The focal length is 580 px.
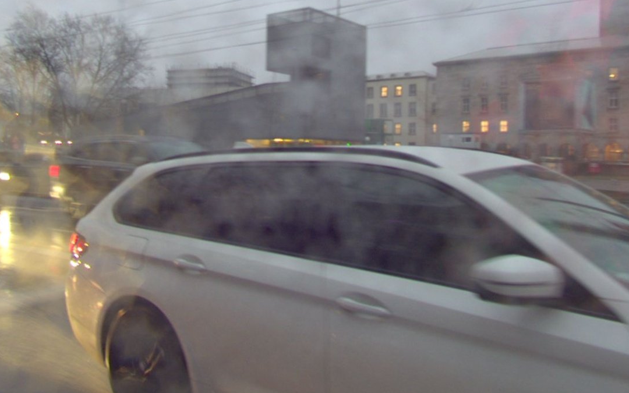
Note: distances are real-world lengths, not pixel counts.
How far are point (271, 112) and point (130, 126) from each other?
20356 mm

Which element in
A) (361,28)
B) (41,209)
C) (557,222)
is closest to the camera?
(557,222)

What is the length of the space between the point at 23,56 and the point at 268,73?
35720 millimetres

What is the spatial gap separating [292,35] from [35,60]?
3735 cm

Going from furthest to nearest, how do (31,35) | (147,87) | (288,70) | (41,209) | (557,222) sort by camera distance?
(31,35), (288,70), (147,87), (41,209), (557,222)

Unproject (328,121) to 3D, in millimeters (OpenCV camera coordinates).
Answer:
(1168, -6465, 51028)

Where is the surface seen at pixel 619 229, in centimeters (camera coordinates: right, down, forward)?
(158, 16, 324)

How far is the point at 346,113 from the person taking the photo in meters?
53.3

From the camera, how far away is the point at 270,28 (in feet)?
165

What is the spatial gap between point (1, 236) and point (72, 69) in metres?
68.2

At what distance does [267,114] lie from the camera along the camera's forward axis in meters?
51.0

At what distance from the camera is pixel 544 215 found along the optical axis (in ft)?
10.9

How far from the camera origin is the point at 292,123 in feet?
162

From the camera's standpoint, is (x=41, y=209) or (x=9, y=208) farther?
(x=9, y=208)

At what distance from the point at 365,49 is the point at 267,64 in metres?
10.5

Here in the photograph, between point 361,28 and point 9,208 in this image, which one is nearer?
point 9,208

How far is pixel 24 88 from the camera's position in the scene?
66759mm

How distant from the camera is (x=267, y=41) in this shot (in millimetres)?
50532

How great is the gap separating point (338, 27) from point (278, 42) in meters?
5.92

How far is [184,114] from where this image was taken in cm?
5744

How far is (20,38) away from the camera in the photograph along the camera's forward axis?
2640 inches

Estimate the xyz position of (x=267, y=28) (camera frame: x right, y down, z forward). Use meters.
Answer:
(-4.18, -14.51, 50.36)

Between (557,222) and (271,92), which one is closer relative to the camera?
(557,222)
